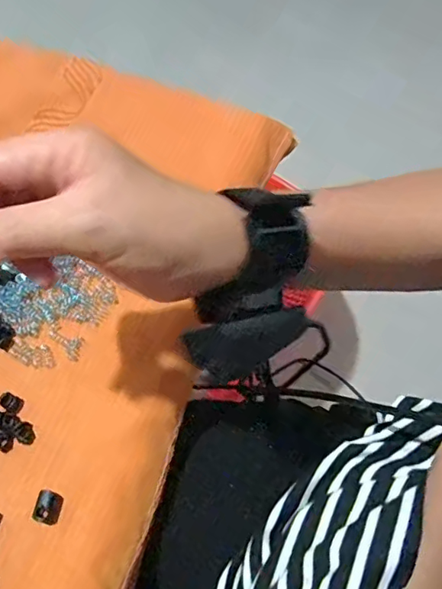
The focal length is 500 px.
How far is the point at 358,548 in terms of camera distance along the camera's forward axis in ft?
1.037

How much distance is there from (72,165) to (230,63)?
1883 millimetres

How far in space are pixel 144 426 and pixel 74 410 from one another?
5.3 cm

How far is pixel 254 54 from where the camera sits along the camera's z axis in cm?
183.9

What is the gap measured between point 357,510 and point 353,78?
1876 millimetres

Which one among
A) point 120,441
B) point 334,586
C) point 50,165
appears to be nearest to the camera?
point 50,165

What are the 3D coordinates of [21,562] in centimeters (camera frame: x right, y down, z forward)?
(-13.2, 17.6, 31.2)

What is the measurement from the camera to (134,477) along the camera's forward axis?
349 mm

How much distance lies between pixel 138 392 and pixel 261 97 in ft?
6.198

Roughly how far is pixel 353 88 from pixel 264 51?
0.381 m

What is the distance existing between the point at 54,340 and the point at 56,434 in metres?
0.070

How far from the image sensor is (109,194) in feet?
0.649

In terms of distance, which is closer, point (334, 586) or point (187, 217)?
point (187, 217)

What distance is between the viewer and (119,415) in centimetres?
35.7

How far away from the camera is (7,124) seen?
436 millimetres

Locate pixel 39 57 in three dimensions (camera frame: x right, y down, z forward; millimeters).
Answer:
(-183, -237, 469)

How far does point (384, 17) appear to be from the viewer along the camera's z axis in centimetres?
166.1

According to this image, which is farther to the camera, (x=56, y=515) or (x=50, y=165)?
(x=56, y=515)

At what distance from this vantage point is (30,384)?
35.4cm

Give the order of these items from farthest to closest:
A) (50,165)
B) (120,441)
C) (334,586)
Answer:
1. (120,441)
2. (334,586)
3. (50,165)

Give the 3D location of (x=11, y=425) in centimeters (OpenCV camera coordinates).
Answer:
(-15.2, 9.4, 33.9)

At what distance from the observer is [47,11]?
189.0 centimetres

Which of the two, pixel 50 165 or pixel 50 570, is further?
pixel 50 570
